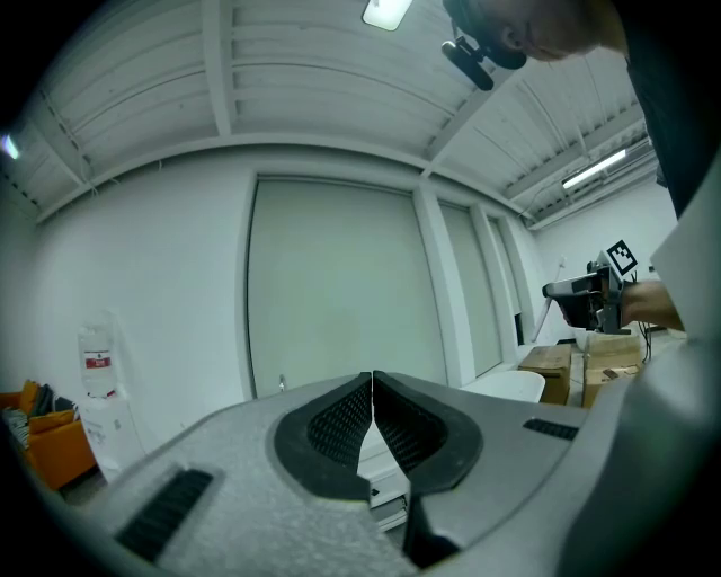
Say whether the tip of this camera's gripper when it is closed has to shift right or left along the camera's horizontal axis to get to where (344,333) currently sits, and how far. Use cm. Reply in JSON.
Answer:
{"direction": "left", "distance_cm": 14.3}

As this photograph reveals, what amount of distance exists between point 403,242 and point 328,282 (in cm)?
81.5

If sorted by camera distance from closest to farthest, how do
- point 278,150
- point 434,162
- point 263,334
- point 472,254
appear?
point 263,334 → point 278,150 → point 434,162 → point 472,254

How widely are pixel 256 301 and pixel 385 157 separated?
5.460 feet

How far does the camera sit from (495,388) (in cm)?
110.8

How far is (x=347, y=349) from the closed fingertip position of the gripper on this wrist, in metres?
1.138

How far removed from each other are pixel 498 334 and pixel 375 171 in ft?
7.724

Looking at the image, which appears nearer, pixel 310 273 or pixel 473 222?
pixel 310 273

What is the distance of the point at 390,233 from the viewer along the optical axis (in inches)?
60.14

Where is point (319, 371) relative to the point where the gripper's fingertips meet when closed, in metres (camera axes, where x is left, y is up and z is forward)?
(0.306, -0.518, 0.966)

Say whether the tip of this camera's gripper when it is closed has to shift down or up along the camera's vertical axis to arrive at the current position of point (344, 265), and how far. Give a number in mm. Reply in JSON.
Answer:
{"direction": "up", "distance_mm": 228}

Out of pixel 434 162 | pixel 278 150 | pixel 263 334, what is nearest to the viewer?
pixel 263 334

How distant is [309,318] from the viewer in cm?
113.6

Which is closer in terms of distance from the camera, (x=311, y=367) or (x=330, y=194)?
(x=311, y=367)

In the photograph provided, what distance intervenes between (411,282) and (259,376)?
4.560 feet

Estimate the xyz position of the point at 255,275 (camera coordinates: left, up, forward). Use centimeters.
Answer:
(75.2, 8.6, 107.1)

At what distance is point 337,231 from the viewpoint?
135.3 centimetres

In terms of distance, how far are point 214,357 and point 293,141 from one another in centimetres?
164.1

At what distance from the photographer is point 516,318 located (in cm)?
208.8

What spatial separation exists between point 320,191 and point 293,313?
109.0cm

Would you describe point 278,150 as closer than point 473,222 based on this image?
Yes

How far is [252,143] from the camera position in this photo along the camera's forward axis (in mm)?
1006

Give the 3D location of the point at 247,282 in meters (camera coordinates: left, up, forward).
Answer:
(0.797, 0.038, 1.043)

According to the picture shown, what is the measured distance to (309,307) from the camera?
45.37 inches

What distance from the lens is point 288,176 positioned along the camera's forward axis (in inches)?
50.45

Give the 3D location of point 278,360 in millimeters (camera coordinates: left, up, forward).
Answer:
(555, -477, 1008)

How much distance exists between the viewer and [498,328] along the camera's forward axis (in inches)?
71.40
